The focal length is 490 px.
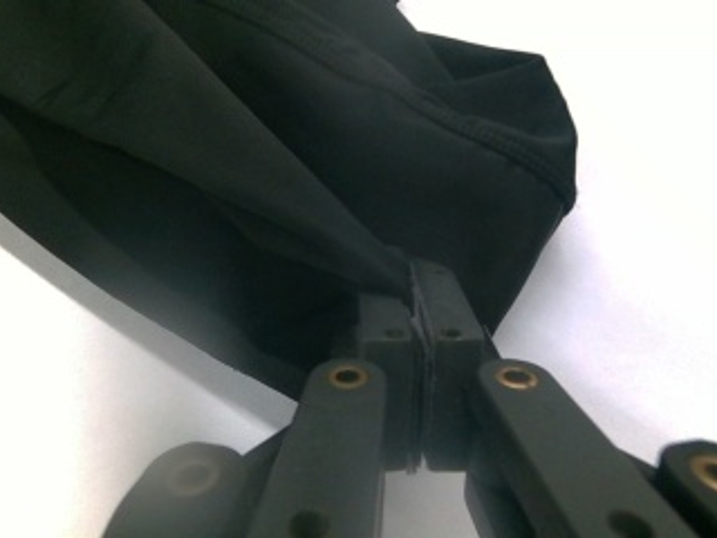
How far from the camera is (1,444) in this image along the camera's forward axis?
0.12 m

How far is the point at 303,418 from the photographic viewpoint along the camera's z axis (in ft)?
0.20

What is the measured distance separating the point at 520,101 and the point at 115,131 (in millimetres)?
110

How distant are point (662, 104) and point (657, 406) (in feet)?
0.44

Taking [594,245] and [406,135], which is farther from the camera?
[594,245]

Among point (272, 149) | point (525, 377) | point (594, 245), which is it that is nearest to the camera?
point (525, 377)

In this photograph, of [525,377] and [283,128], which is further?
[283,128]

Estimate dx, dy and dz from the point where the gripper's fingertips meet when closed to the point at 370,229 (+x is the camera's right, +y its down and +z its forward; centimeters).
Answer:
(-0.6, -1.6, 1.1)

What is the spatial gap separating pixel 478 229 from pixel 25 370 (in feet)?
0.40

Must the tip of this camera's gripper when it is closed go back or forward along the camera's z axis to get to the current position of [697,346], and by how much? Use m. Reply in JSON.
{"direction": "forward", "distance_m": 0.027}

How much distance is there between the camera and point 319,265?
102 mm

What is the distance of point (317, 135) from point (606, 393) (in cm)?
10.3

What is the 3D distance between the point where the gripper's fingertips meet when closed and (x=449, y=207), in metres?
0.03

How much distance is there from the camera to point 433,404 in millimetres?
78

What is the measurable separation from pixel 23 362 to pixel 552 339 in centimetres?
14.3

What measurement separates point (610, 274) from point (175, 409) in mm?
132

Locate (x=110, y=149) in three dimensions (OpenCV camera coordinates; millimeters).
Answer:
(-61, -30, 119)

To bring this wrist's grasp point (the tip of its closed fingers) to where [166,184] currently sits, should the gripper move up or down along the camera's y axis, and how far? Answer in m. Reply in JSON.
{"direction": "up", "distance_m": 0.027}

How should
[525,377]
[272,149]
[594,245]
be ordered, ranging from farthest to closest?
[594,245], [272,149], [525,377]

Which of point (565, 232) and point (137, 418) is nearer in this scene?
point (137, 418)

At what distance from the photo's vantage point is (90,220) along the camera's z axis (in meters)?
0.12

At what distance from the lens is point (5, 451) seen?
4.51 inches

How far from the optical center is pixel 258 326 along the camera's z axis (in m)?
0.10

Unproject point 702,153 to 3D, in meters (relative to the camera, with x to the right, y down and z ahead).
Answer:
(0.131, -0.044, 0.185)

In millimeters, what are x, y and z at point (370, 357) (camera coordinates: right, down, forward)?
(2, 14, 78)

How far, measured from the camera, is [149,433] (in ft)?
0.39

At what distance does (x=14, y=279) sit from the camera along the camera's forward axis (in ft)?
0.46
